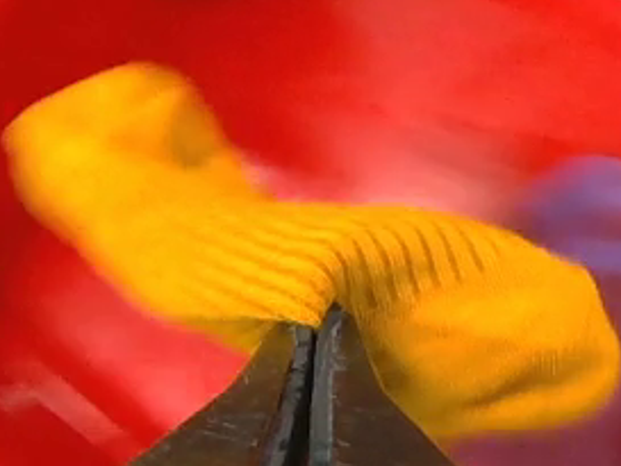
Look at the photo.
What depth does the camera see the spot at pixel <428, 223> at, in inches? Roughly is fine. About 6 inches from the camera.
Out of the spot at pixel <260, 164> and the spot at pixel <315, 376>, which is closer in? Pretty sure it's the spot at pixel <315, 376>.
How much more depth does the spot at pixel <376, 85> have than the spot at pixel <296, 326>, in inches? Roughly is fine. Around 9 inches, I think.
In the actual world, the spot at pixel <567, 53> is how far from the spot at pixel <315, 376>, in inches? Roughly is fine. Just about 10 inches.
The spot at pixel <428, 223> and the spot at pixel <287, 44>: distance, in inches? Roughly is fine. My estimate is 9 inches.
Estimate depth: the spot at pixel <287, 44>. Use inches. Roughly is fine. About 15 inches from the camera.
